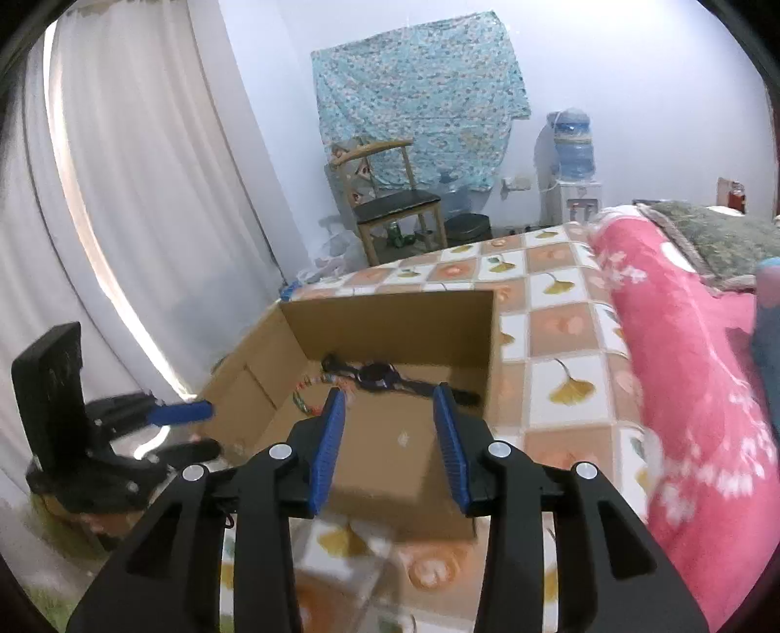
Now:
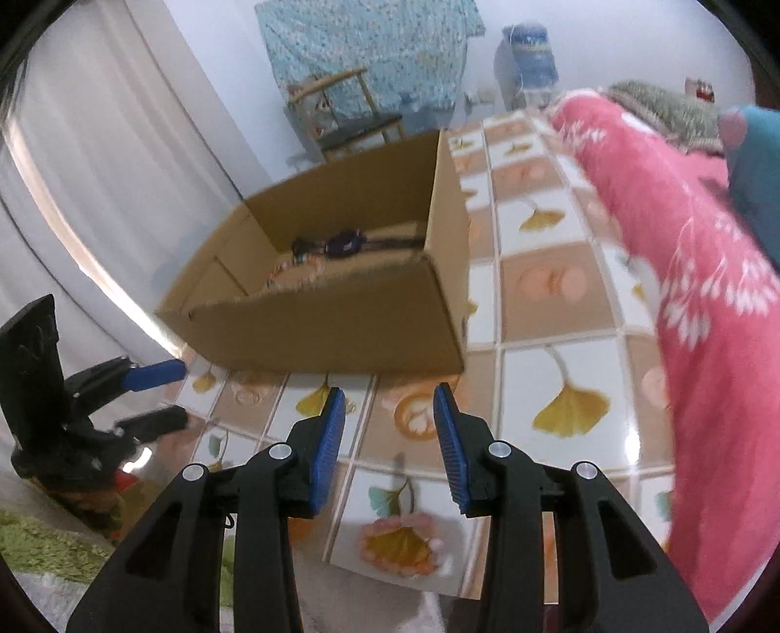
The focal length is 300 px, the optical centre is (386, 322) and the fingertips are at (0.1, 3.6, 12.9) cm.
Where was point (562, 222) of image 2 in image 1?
[590, 398]
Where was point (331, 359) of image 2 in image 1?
[353, 501]
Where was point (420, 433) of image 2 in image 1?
[430, 586]
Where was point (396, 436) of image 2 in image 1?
[408, 587]
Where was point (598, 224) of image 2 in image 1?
[623, 399]
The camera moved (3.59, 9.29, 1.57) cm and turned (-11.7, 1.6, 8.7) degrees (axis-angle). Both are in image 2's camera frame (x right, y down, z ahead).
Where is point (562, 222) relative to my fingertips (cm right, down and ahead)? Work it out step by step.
Match in image 1: (590, 398)
Lens distortion: too large to triangulate
Depth: about 25.2 cm
Right of the camera: about 17.7 cm
Down from the camera: about -10.0 cm
From the fingertips = (right, down, depth) - fingertips = (17.7, -10.0, 25.2) - (0.1, 3.6, 12.9) = (17.6, -13.6, 12.3) cm
Between the fingers? no
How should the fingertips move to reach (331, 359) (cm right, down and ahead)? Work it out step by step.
Match in image 1: (353, 501)
Lens distortion: too large to triangulate
Depth: about 23.7 cm
Right of the camera: about -4.5 cm
Down from the camera: about 3.0 cm
From the fingertips = (right, down, depth) - fingertips = (-4.5, 3.0, 23.7) - (0.1, 3.6, 12.9) = (-4.6, -0.6, 10.8) cm
Between the fingers? no
